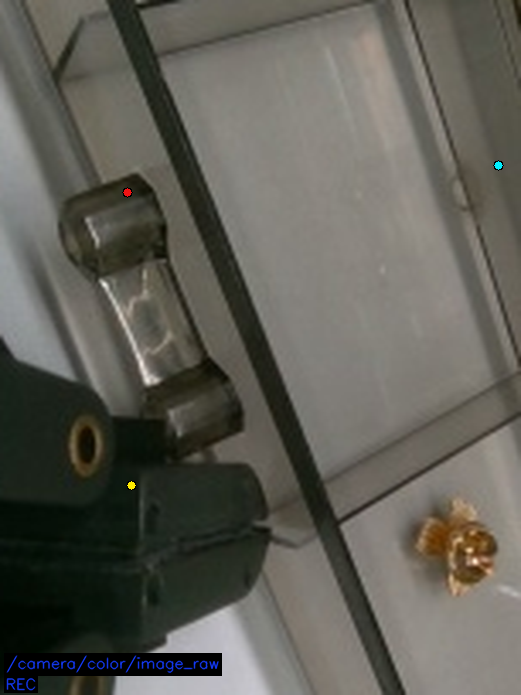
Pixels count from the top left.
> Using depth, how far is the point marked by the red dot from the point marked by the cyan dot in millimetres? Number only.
90
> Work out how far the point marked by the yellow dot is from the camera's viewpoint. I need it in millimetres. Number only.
71
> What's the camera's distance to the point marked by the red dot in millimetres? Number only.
85
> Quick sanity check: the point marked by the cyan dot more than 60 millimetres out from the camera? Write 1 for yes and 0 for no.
1
